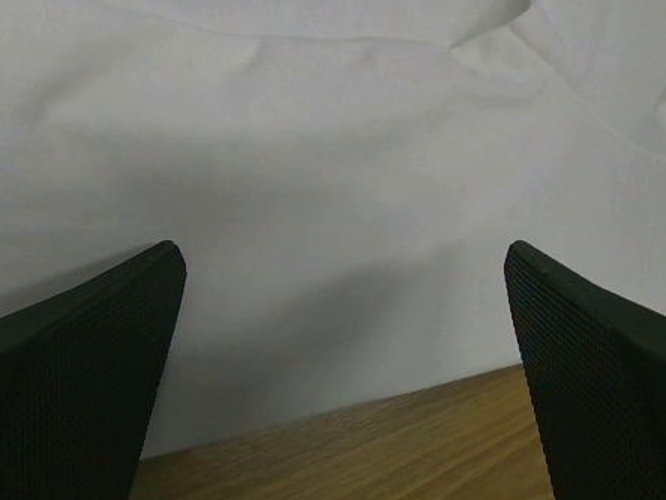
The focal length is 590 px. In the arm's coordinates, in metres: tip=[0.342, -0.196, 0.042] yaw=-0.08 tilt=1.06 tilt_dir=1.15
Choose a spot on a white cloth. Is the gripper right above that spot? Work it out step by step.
White cloth: pixel (347, 54)
Where the gripper would land: (299, 254)
Offset right in the picture ~ 0.014 m
Offset up in the picture ~ 0.061 m
Picture right, in the arm's axes = (cos(yaw), sin(yaw)) = (cos(-0.08), sin(-0.08)) = (0.997, -0.080)
Picture up, in the arm's axes = (-sin(yaw), cos(yaw)) = (0.080, 0.997)
Move = offset right * picture right + offset up * picture up = 0.014 * (0.997, -0.080) + 0.061 * (0.080, 0.997) = (0.019, 0.060) m
New position = tip + move = (0.342, -0.196) + (0.019, 0.060) = (0.361, -0.136) m
Length of the move = sqrt(0.019**2 + 0.060**2) = 0.063 m
Lined up (within 0.02 m)? 0.063 >= 0.02, so no
